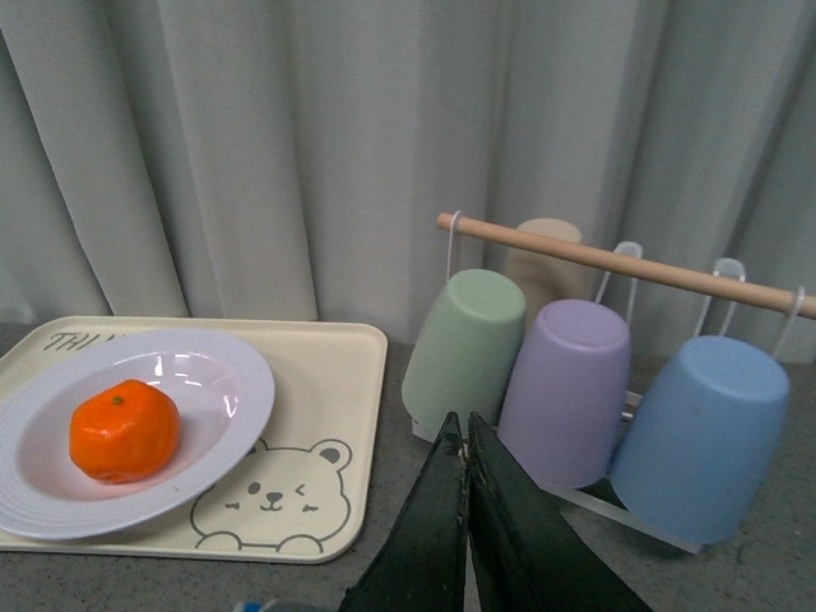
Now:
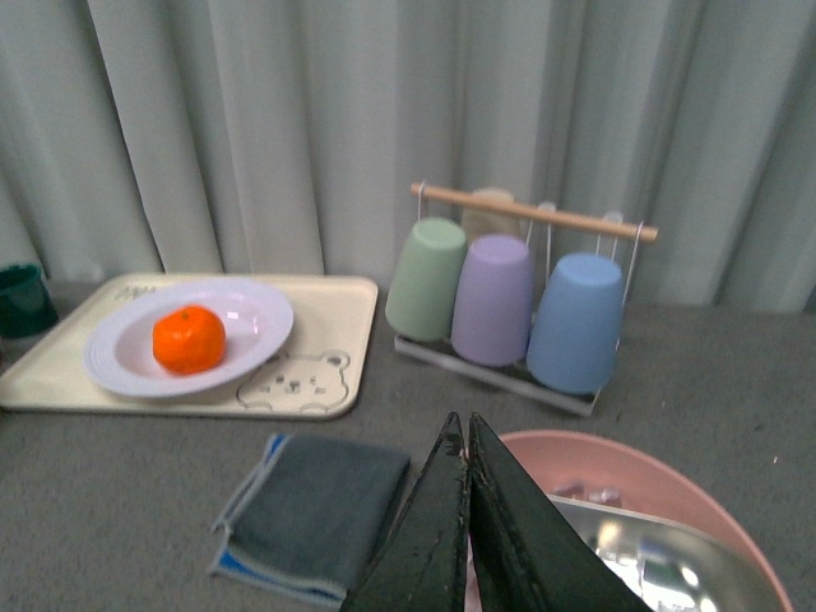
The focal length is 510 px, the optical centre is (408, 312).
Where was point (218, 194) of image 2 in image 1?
[177, 217]
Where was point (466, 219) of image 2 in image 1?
[513, 262]
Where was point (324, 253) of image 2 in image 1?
[317, 293]
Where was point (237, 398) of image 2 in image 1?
[191, 522]
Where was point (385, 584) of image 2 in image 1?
on the gripper
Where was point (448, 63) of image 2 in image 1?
[489, 44]
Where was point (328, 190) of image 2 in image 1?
[322, 214]
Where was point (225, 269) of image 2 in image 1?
[189, 310]
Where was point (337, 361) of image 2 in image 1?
[334, 455]
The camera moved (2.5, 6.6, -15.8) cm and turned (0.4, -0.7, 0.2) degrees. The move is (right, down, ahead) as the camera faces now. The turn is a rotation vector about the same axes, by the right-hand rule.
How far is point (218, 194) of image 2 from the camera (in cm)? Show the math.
In image 1: (177, 217)
Lens distortion: small
Without the rotation = (177, 217) rotated by (-0.4, 0.7, -0.2) degrees = (184, 222)
Shift in x = 184 - 218 = -34 px
Pixels from centre = 184 - 408 = -224 px
Depth = (focal length * move right - pixels from centre * move ahead) / shift = (510 * 2.5 - (-224) * (-15.8)) / (-34) = (1275 - 3539.2) / (-34) = -2264.2 / (-34) = 66.6 cm
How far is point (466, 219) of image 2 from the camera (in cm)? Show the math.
In image 1: (513, 262)
Lens distortion: small
Without the rotation = (513, 262) rotated by (-0.4, 0.7, -0.2) degrees = (519, 265)
Shift in x = 519 - 466 = 53 px
Pixels from centre = 519 - 408 = 111 px
Depth = (focal length * move right - pixels from centre * move ahead) / shift = (510 * 2.5 - 111 * (-15.8)) / 53 = (1275 - (-1753.8)) / 53 = 3028.8 / 53 = 57.1 cm
